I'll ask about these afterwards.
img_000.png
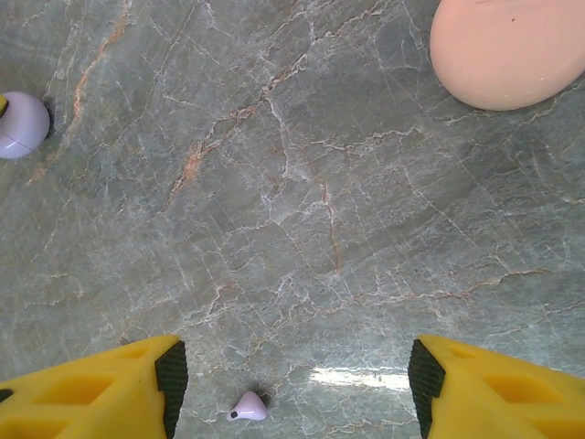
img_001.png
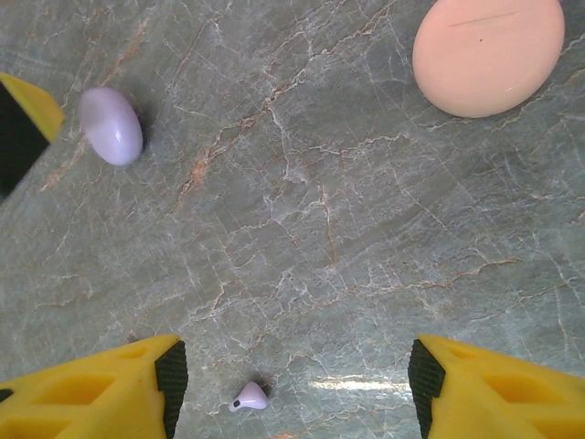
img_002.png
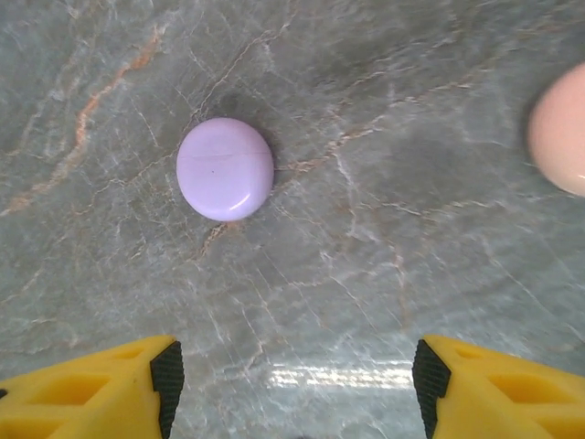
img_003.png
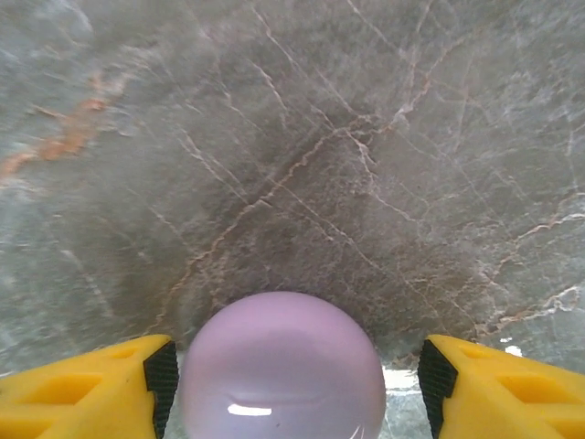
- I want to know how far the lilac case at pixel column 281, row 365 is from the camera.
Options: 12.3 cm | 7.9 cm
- 7.9 cm
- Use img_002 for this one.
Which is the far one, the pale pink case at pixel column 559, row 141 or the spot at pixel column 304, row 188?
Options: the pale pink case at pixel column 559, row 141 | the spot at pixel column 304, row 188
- the spot at pixel column 304, row 188
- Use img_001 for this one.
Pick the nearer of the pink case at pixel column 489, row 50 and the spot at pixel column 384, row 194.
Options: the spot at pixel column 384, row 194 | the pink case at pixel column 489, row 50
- the pink case at pixel column 489, row 50
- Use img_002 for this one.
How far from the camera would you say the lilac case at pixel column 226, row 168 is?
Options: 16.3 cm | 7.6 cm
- 16.3 cm
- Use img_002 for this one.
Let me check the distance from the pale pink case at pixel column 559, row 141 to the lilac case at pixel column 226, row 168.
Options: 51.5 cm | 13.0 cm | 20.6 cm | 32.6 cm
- 13.0 cm
